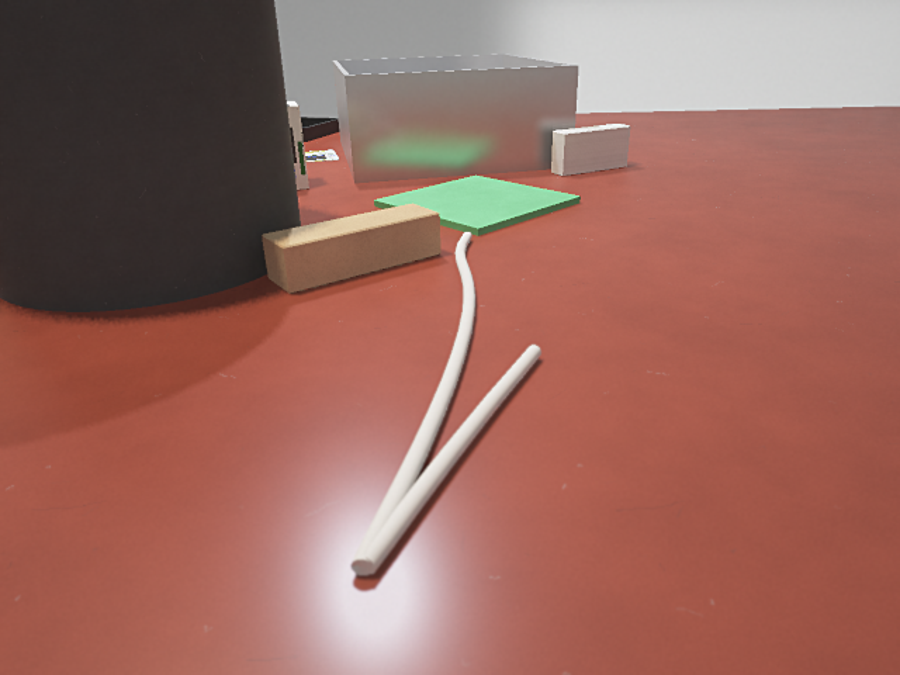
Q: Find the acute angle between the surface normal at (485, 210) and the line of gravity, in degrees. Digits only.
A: 0
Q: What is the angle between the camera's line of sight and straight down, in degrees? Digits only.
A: 64
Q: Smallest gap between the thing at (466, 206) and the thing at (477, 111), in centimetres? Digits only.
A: 2.4
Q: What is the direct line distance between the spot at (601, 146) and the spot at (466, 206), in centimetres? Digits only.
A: 16.7
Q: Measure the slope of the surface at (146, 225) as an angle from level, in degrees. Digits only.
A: 89
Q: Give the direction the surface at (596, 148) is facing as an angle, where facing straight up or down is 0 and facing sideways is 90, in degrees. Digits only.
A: 90
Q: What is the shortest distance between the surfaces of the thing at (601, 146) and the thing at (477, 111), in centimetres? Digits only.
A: 0.7
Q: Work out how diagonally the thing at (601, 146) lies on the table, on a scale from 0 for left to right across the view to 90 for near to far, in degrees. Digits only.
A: 27
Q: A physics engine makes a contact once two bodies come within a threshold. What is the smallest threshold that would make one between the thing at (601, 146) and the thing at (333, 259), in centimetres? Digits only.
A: 20.2
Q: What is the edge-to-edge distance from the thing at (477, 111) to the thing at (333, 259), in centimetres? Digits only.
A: 17.1
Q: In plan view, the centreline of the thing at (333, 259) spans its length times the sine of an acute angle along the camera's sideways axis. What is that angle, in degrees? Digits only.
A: 54
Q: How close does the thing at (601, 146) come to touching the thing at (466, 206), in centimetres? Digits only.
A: 5.8
